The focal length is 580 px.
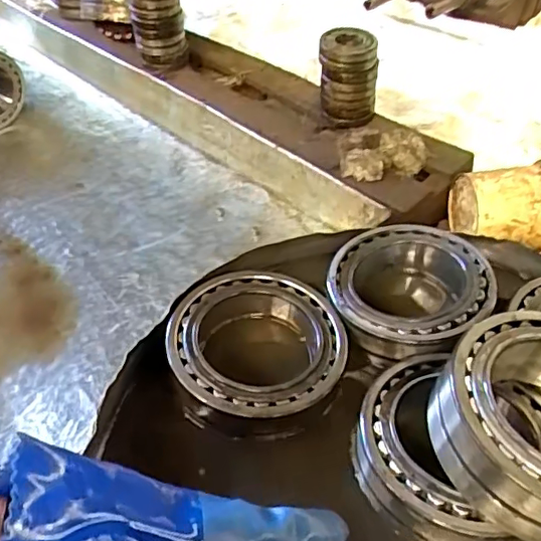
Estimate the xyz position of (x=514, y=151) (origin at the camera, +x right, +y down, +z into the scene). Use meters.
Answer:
(0.558, -0.273, 1.326)

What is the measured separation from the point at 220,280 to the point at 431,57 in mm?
1335

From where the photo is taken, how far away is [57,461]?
0.290 metres

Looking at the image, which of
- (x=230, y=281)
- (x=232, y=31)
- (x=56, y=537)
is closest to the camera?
(x=56, y=537)

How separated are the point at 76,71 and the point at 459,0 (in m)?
1.128

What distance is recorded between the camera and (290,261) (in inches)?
25.82

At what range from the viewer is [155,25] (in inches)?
48.36

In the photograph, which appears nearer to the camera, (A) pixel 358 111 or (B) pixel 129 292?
(B) pixel 129 292

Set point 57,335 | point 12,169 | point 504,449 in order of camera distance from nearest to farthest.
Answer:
1. point 504,449
2. point 57,335
3. point 12,169

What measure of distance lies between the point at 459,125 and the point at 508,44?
47.2cm

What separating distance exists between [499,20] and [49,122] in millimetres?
1348

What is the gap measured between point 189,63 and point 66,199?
1.625ft

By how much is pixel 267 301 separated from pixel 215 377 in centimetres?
10.6

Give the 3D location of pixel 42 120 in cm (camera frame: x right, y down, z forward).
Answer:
(-47.1, -31.1, 119.8)

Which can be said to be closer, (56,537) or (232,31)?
(56,537)

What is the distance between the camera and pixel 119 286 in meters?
0.898

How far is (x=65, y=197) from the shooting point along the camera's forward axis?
1025 millimetres

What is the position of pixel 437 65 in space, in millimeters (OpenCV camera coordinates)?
(479, -585, 1657)

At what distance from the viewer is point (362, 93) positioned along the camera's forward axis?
1.142 metres

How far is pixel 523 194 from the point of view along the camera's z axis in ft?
3.165

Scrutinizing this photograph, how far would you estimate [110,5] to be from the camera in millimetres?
1252

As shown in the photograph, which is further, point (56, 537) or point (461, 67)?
point (461, 67)

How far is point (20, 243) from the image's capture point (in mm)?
953
